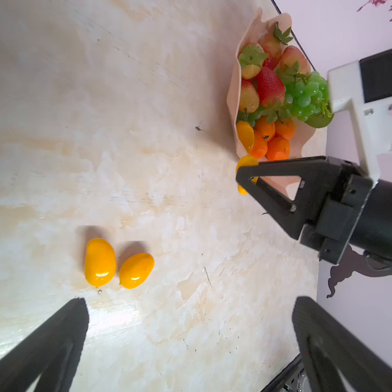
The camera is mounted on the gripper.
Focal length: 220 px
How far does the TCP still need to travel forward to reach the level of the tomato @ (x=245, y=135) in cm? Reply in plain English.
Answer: Roughly 22.4 cm.
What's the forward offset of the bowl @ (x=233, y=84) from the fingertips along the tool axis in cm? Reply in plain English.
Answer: Estimated 22.3 cm.
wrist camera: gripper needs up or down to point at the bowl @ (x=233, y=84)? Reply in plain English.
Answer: Shift up, then it points at the bowl @ (x=233, y=84).
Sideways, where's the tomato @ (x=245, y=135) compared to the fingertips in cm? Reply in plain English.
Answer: 7.7 cm right to line up with the tomato @ (x=245, y=135).
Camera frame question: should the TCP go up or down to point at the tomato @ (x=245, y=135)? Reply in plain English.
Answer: Head up to aim at the tomato @ (x=245, y=135).
